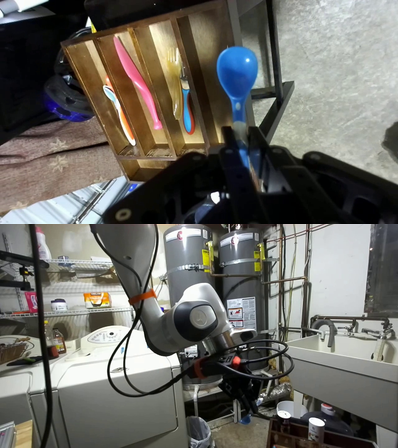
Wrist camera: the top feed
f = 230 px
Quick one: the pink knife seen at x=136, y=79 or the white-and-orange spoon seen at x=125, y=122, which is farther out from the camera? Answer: That would be the white-and-orange spoon.
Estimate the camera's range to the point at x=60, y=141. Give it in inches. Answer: About 39.7 inches.
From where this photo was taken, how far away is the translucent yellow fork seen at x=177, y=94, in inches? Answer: It's about 15.4 inches away.
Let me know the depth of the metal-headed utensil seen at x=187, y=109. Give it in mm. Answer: Its depth is about 392 millimeters.
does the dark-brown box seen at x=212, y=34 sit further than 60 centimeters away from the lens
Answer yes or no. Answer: No.
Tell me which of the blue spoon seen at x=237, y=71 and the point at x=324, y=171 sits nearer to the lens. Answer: The point at x=324, y=171 is nearer.
